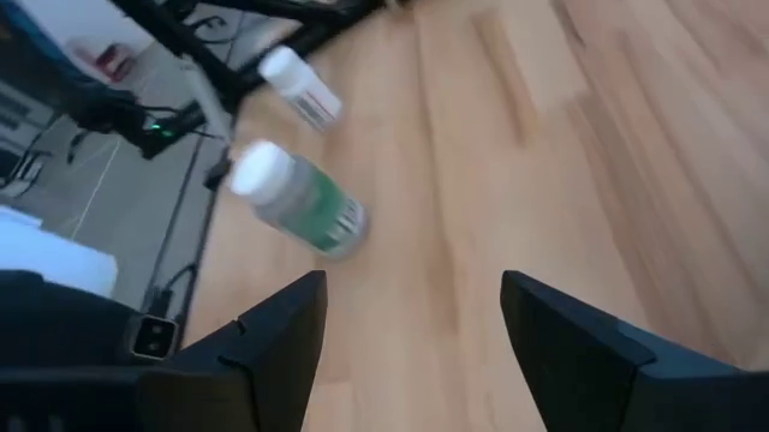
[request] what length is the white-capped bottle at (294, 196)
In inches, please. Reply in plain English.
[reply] It comes to about 4.9 in.
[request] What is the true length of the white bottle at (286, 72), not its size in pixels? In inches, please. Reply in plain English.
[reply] Roughly 4.0 in at its longest.
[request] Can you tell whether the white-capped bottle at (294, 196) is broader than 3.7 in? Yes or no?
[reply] no
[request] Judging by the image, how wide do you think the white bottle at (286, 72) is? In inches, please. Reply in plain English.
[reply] 1.7 in, roughly.
